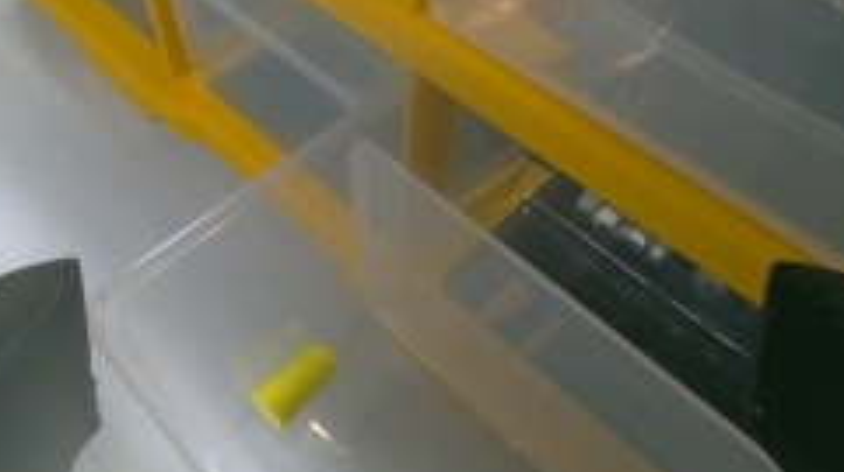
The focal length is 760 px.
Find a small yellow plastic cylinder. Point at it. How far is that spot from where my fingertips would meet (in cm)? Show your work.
Where the fingertips would meet: pixel (409, 288), depth ≈ 11.2 cm
Small yellow plastic cylinder: pixel (292, 389), depth ≈ 19.7 cm
Ahead = object depth - fingertip depth = 19.7 - 11.2 = 8.5 cm
Right of the fingertips ≈ -2.3 cm
Down from the fingertips ≈ 3.1 cm
Straight-line distance = √(ahead² + right² + down²) = √(8.5² + (-2.3)² + 3.1²) = 9.3 cm
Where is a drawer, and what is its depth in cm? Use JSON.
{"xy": [502, 456], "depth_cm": 21.9}
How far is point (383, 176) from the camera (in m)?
0.162
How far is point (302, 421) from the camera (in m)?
0.229
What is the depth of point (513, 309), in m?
0.155
